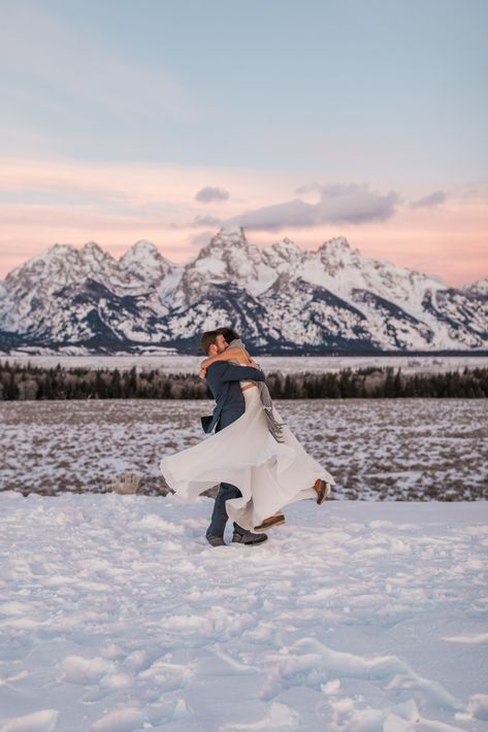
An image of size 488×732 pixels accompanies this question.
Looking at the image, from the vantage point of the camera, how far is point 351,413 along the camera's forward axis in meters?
28.5

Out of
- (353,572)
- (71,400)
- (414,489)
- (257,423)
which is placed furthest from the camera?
(71,400)

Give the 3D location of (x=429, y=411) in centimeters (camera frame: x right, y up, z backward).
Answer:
(817, -202, -2931)

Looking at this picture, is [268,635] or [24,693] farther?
[268,635]

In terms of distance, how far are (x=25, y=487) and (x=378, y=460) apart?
8376 mm

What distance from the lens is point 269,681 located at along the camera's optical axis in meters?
3.76

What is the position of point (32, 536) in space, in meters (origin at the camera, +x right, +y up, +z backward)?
(-2.28, -1.84, -7.18)

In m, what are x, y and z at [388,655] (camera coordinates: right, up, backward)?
(0.88, -1.76, -4.05)

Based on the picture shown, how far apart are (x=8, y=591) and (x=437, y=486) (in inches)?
396

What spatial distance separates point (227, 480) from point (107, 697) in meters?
3.25

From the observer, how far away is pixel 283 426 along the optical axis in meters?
7.25

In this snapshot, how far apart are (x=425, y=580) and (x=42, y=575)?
324 cm

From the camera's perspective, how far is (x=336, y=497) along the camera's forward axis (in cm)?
1284

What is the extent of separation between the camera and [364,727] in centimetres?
329

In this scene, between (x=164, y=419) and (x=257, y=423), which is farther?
(x=164, y=419)

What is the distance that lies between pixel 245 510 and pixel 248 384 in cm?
132

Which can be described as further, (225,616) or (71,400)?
(71,400)

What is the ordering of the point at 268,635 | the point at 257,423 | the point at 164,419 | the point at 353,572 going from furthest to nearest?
the point at 164,419
the point at 257,423
the point at 353,572
the point at 268,635

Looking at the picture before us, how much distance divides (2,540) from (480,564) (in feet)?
15.6

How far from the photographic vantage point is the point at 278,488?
6887mm

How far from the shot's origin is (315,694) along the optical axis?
362 cm

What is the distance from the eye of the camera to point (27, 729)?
330 centimetres

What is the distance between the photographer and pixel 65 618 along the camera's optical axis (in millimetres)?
4730
